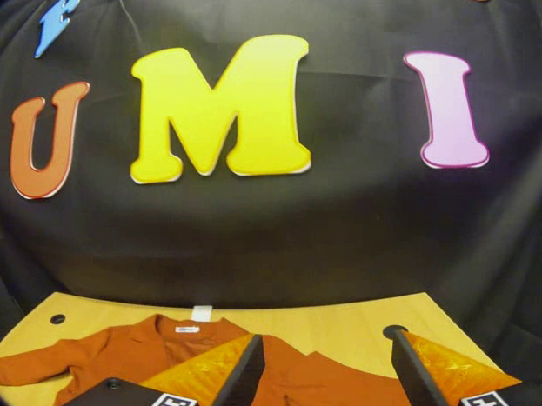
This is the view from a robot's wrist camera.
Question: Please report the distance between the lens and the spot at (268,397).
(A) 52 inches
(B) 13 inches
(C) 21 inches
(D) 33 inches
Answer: B

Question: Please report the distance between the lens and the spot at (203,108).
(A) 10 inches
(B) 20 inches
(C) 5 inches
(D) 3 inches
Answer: B

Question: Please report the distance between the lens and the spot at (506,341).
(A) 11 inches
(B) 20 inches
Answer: B

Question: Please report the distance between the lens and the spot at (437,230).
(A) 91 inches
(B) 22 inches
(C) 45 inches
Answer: B

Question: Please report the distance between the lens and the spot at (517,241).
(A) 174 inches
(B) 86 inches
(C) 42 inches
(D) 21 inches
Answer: D

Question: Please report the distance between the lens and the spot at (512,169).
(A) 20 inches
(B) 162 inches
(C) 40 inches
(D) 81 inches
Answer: A

